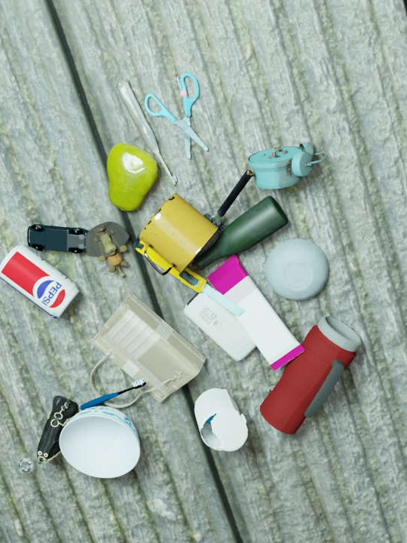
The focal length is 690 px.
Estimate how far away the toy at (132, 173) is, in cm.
113.8
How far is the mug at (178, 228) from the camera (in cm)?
112.0
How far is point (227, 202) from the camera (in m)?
1.094
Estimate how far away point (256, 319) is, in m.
1.149
